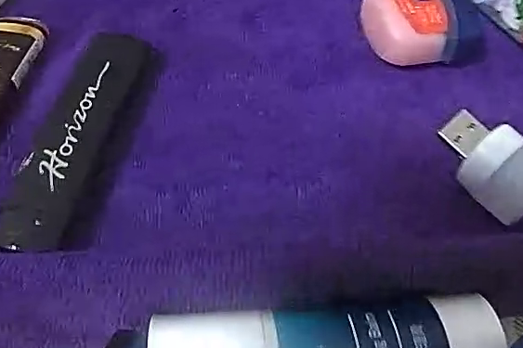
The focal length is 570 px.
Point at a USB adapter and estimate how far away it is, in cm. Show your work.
Location: (494, 162)
Edge pixels: (466, 190), (520, 135)
Apparent size = sqrt((520 - 466)**2 + (190 - 135)**2) = 77 px
Actual size ~ 2.2 cm
Depth = focal length * actual size / apparent size = 570 * 2.2 / 77 = 16.3 cm
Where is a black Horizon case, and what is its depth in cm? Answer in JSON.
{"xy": [76, 137], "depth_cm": 14.5}
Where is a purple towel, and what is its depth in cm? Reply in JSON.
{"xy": [250, 251], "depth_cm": 11.4}
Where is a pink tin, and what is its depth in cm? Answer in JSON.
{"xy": [414, 23], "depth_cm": 18.2}
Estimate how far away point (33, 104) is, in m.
0.162
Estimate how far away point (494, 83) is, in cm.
19.9
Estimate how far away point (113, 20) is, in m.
0.185
